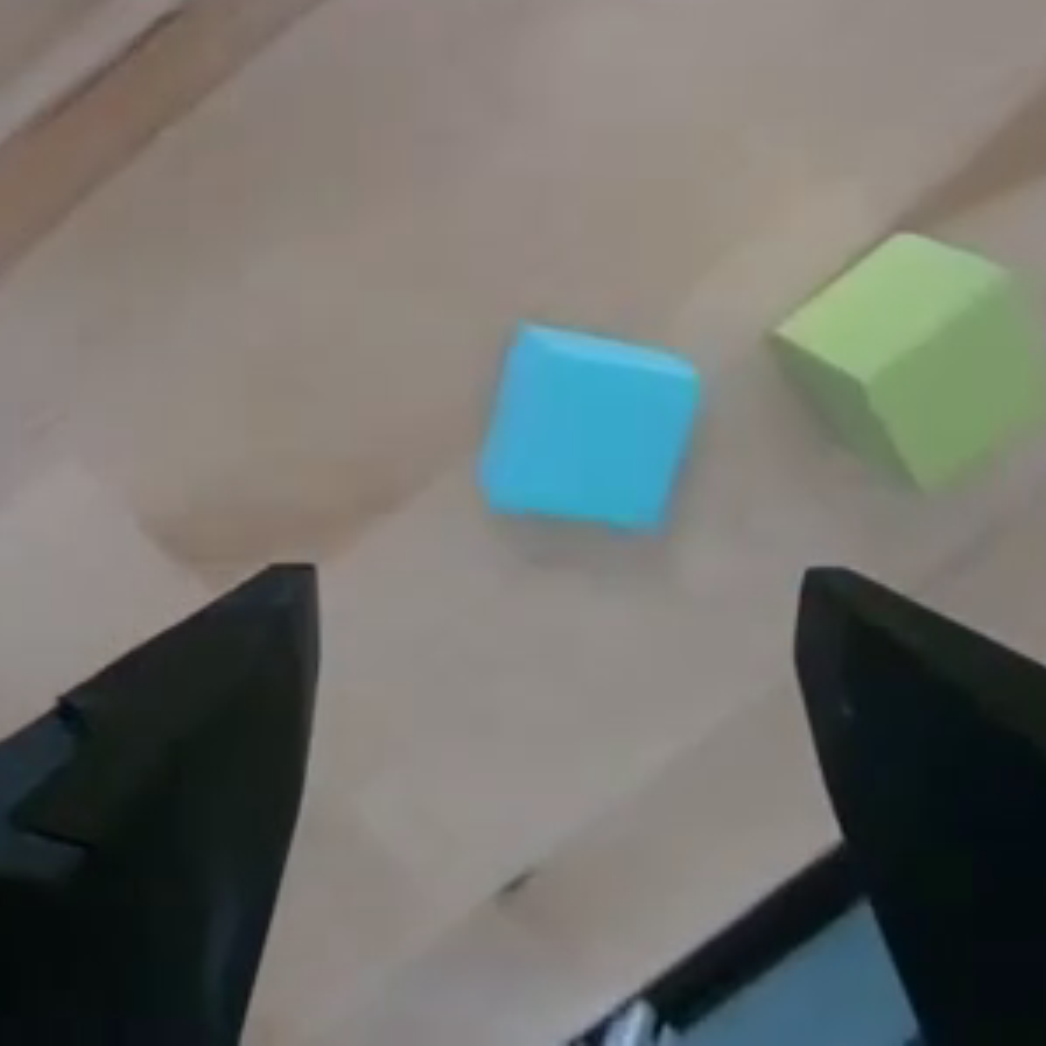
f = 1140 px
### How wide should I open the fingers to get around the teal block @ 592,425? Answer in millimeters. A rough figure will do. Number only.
36

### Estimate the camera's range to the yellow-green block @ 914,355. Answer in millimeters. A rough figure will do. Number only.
182

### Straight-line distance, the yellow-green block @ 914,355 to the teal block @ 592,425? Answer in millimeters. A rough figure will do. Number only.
54

